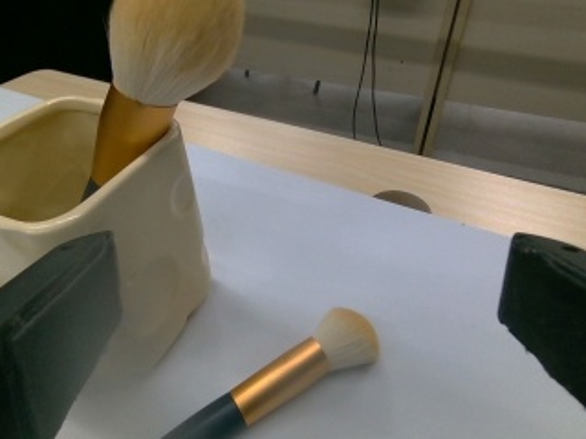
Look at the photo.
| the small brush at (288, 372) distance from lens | 182 millimeters |
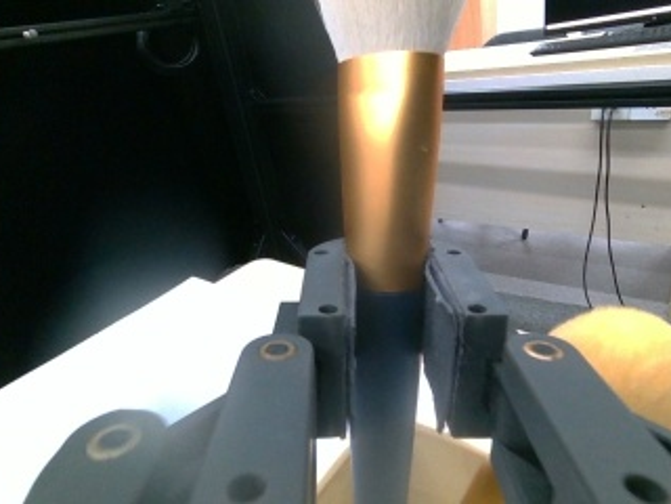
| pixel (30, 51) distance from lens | 1094 millimeters |
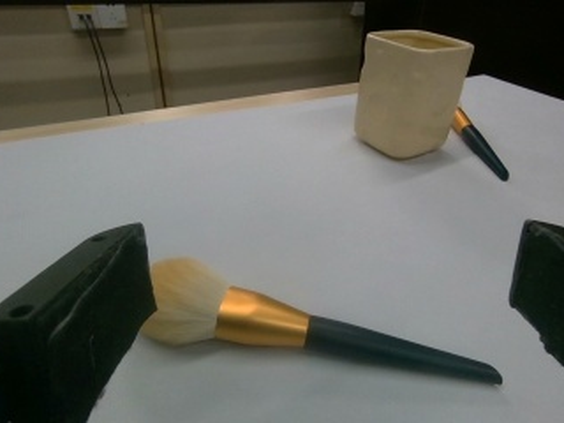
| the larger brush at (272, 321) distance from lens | 198 millimeters |
